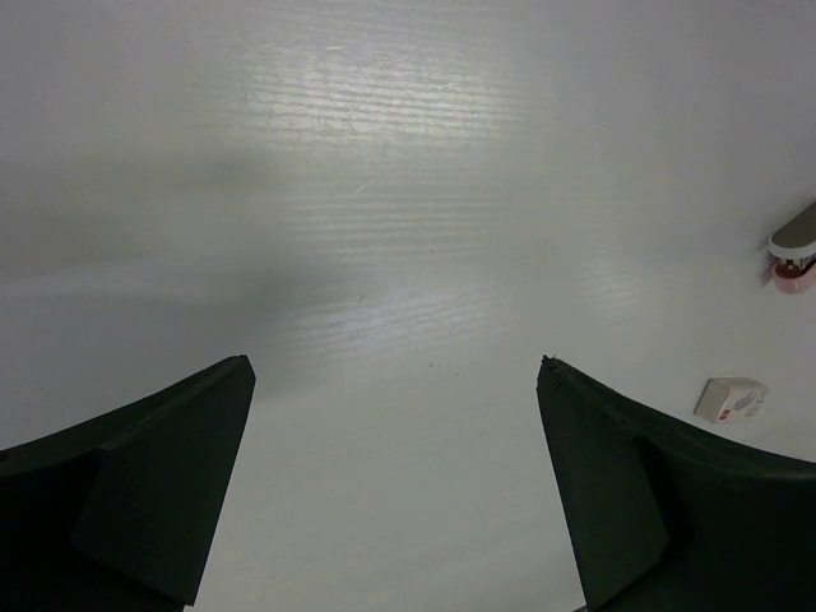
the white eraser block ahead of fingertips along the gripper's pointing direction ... 97 mm
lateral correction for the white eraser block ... 242 mm to the right
